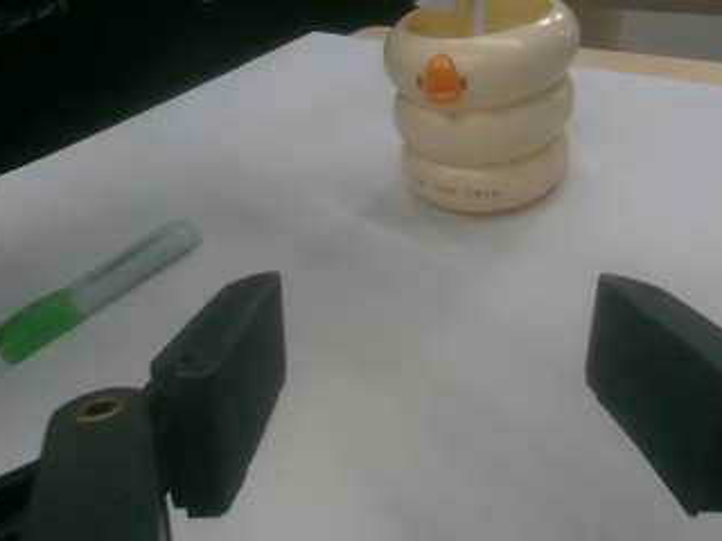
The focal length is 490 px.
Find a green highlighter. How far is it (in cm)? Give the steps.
Pixel: (95, 287)
Endpoints: (86, 275), (105, 305)
Size in pixels = √((105 - 86)² + (305 - 275)²) = 36 px
Actual size ≈ 2.1 cm
Depth = focal length × actual size / size in pixels = 490 × 2.1 / 36 = 28.6 cm
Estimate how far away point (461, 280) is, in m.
0.254
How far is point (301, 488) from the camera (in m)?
0.185
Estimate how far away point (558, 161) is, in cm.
27.8
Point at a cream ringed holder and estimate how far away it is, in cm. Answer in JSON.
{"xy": [481, 107], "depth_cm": 24.1}
